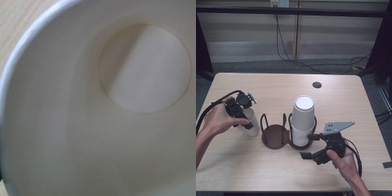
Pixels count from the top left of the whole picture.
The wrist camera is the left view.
Work out how far the cup at (152, 116) is from the camera's viewpoint. Use millimeters. Just the number. 165
How far from the camera would you say the spot at pixel (44, 40) is, in millimeters? Just the number. 73
If I'm looking through this camera, how far away is the spot at pixel (60, 147), in millimeters? Just the number. 100
Determine whether the spot at pixel (123, 59) is positioned farther from the camera than the spot at pixel (44, 121). yep
What's the distance between the cup at (152, 116) and the spot at pixel (44, 121), in millimeters? Just the number. 88
Estimate the true distance between the spot at pixel (86, 170) and the spot at pixel (60, 147). Use millimeters. Just the number. 14
